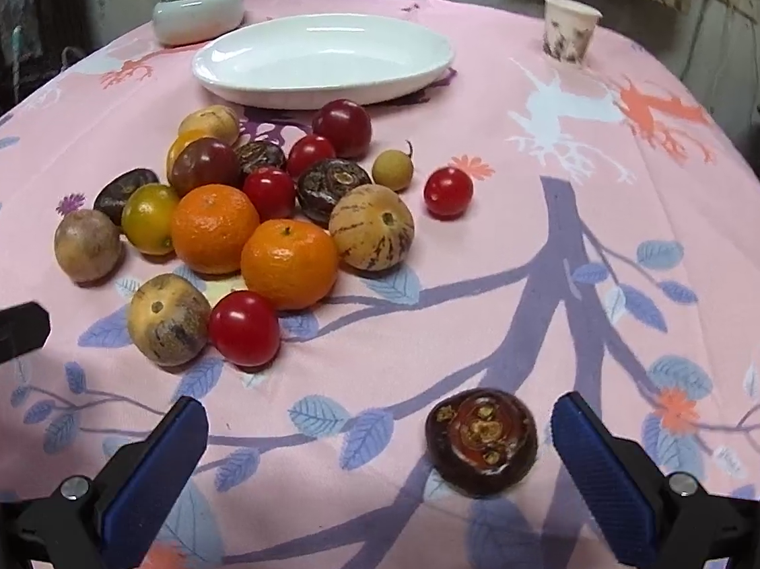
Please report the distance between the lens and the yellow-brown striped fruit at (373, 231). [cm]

19.0cm.

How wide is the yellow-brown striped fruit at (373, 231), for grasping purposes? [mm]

39mm.

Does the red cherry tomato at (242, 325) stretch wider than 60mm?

No.

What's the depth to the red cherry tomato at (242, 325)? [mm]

159mm.

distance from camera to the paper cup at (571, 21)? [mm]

380mm.

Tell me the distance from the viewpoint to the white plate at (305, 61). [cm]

38.4cm.

